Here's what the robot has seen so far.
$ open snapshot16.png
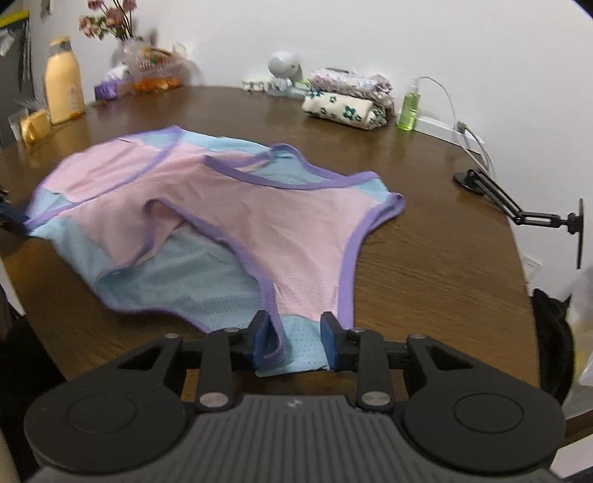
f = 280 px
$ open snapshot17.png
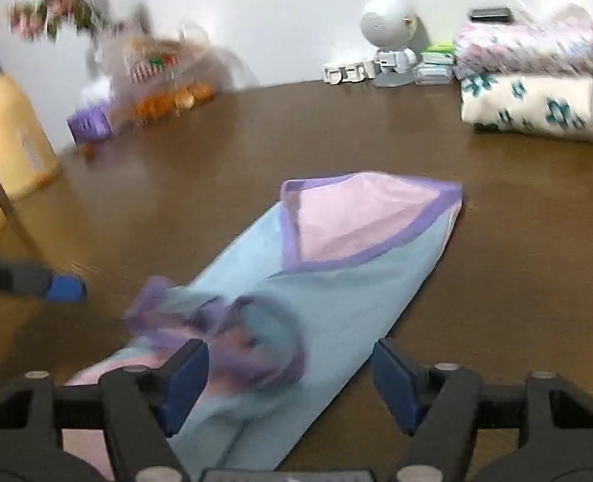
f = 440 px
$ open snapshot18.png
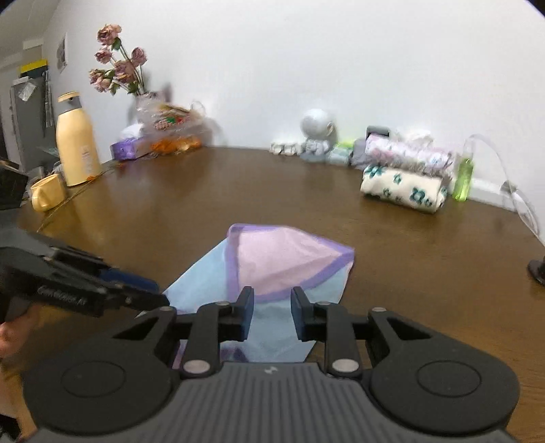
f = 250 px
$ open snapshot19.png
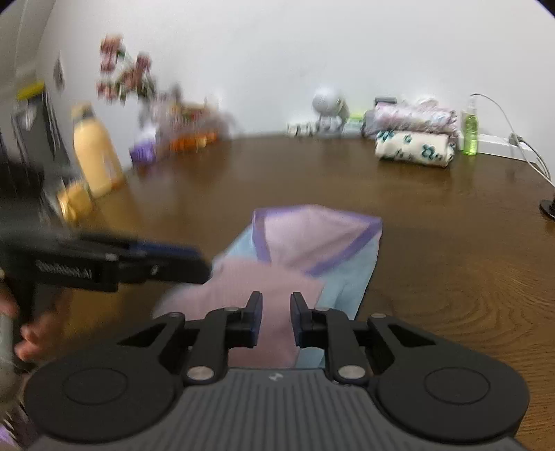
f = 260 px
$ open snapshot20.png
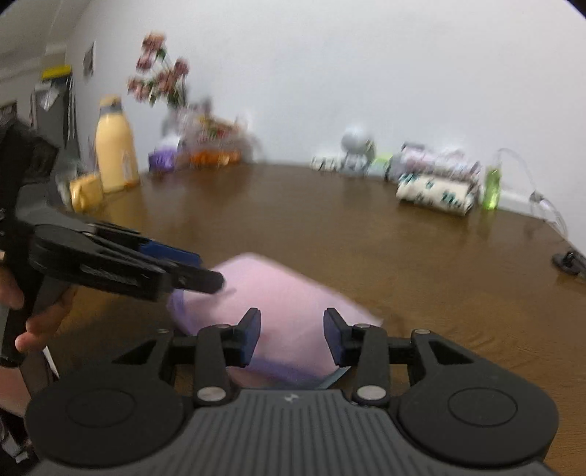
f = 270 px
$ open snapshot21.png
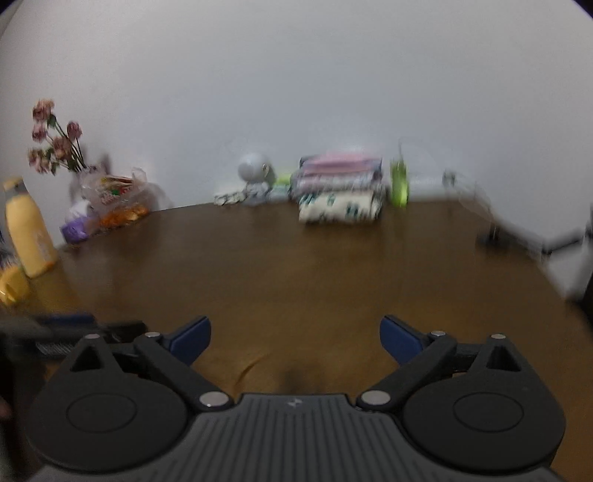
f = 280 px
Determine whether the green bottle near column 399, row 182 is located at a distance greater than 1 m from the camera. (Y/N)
N
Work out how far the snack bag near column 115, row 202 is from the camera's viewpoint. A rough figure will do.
0.77 m
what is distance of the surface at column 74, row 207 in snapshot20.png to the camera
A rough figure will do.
0.57 m
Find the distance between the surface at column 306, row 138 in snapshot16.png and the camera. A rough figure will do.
0.42 m
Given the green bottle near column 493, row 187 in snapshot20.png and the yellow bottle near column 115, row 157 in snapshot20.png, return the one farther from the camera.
the yellow bottle
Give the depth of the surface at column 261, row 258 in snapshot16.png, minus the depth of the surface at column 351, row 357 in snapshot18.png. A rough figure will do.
0.15 m
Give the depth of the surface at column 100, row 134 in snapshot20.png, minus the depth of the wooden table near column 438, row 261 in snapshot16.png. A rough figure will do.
0.43 m
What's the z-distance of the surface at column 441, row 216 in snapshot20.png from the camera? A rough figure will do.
0.44 m
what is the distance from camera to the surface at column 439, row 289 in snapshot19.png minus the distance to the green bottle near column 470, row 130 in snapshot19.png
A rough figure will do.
-0.20 m
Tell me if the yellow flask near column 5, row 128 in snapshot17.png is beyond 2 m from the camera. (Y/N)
N
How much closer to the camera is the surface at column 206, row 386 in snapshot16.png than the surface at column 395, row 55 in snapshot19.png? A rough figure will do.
0.42 m
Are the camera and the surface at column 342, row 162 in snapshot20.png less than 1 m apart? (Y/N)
Y
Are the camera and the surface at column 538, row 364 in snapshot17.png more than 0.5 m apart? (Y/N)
N
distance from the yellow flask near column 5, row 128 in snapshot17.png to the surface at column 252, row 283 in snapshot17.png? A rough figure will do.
0.75 m
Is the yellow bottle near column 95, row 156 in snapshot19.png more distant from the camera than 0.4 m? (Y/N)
Y
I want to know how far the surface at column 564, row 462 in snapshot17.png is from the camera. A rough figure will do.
0.05 m
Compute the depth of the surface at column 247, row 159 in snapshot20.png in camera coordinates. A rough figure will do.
0.97 m
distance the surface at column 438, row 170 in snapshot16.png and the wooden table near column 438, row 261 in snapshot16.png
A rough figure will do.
0.23 m
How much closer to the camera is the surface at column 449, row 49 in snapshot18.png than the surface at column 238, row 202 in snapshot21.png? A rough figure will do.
0.39 m
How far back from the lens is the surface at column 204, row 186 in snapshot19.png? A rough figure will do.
0.51 m
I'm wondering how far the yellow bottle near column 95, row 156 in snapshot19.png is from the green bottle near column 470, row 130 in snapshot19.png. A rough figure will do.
1.04 m
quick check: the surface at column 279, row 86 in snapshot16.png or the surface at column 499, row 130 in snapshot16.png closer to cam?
the surface at column 499, row 130 in snapshot16.png
